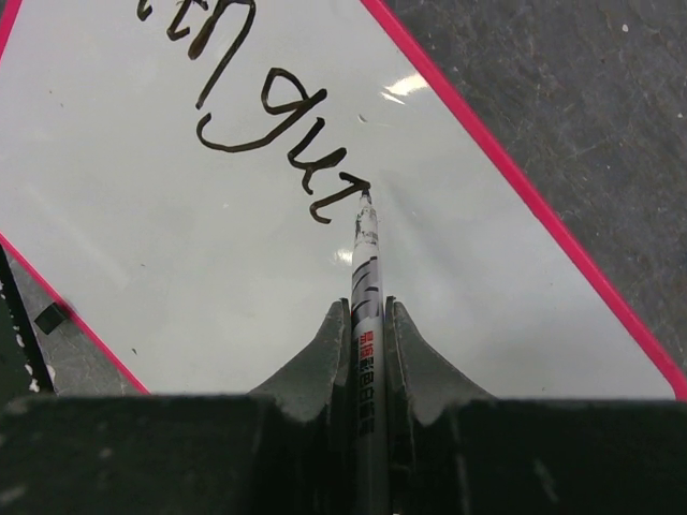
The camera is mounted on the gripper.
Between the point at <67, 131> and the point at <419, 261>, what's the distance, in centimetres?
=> 20.1
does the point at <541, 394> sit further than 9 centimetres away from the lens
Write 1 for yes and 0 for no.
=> 1
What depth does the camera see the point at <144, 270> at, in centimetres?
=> 26.8
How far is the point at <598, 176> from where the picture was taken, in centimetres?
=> 40.4
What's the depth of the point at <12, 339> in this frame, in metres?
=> 0.339
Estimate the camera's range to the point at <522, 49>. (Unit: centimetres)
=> 40.2
